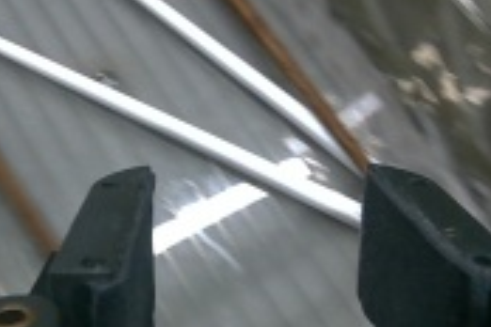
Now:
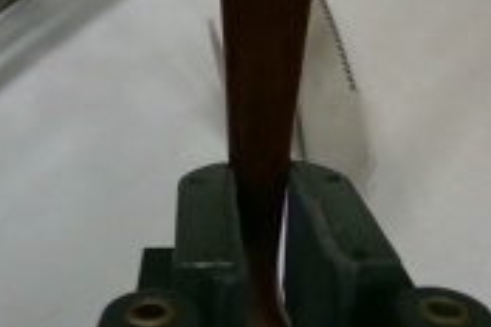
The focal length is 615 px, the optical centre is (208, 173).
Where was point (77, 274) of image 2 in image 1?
out of view
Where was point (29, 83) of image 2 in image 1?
out of view
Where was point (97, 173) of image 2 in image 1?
out of view
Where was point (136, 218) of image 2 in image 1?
out of view
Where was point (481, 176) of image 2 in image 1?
out of view
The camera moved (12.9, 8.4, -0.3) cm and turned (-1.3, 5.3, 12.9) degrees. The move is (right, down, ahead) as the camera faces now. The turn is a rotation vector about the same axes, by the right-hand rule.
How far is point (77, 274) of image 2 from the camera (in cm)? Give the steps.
In image 1: out of view, so can't triangulate
Depth ≈ 18.3 cm
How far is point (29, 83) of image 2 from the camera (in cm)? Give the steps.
In image 1: out of view, so can't triangulate
Depth ≈ 20.5 cm
